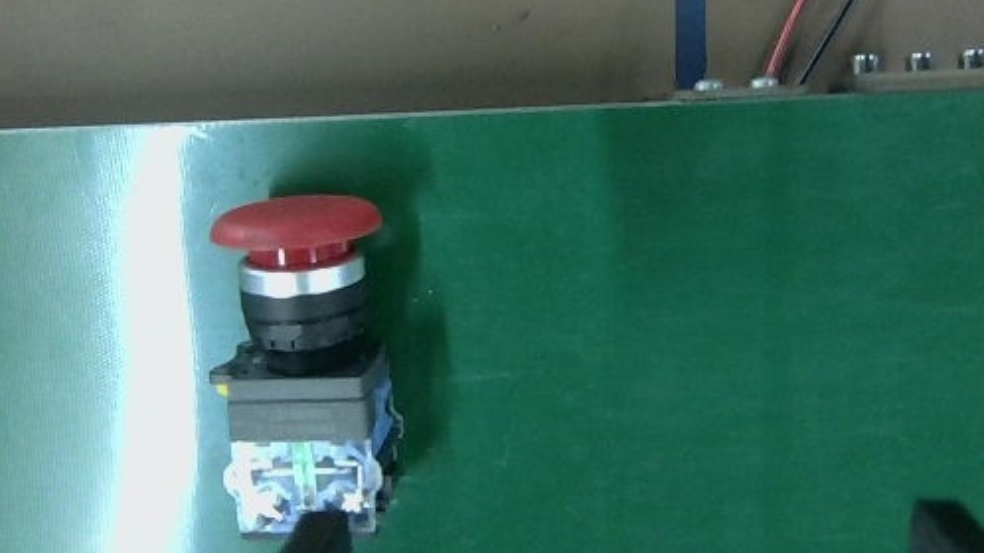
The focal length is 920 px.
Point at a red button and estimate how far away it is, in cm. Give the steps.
Pixel: (291, 230)
Edge pixels: (212, 232), (370, 232)
Span in the image = 370 - 212 = 158 px
Real span ≈ 3.8 cm
Distance from the camera = focal length · real span / span in the image = 920 · 3.8 / 158 = 22.1 cm
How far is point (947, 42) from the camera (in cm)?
30.1
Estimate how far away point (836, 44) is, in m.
0.30
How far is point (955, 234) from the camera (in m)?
0.24
